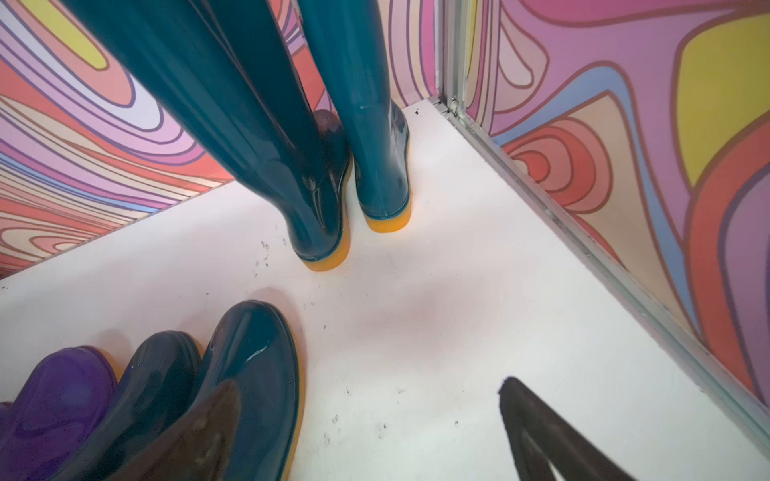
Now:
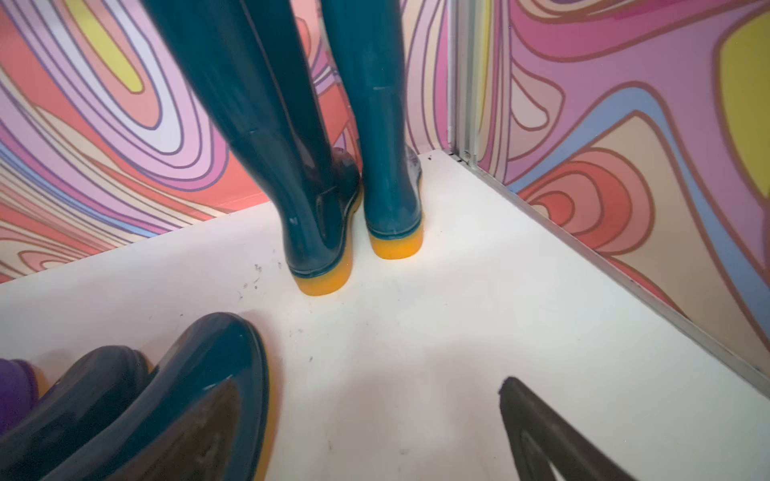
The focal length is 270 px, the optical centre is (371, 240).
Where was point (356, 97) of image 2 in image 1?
[344, 113]
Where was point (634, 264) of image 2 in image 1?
[593, 223]
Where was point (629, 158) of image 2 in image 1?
[598, 132]
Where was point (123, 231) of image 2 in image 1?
[125, 210]
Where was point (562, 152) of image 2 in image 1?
[542, 116]
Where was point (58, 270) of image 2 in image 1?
[75, 253]
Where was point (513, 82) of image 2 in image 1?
[501, 31]
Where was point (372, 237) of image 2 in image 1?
[366, 216]
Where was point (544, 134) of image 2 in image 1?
[528, 94]
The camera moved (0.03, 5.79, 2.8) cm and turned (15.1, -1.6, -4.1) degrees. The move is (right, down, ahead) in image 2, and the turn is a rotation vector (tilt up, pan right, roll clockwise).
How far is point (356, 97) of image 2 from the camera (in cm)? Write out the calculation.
In image 1: (344, 113)
Lens distortion: small, but non-square pixels can throw off triangulation
Depth ≈ 18.4 cm
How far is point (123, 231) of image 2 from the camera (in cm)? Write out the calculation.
In image 1: (125, 210)
Lens distortion: small
Corrected for the turn = (125, 210) rotated by (-15.1, 1.6, 4.1) degrees = (139, 264)
Shift in y = 264 - 231 = 33 px
Pixels from centre = 264 - 240 = 24 px
Depth = (focal length × move down - pixels from centre × move ahead) / shift = (270 × 5.79 - 24 × 2.8) / 33 = (1563.3 - 67.2) / 33 = 1496.1 / 33 = 45.3 cm
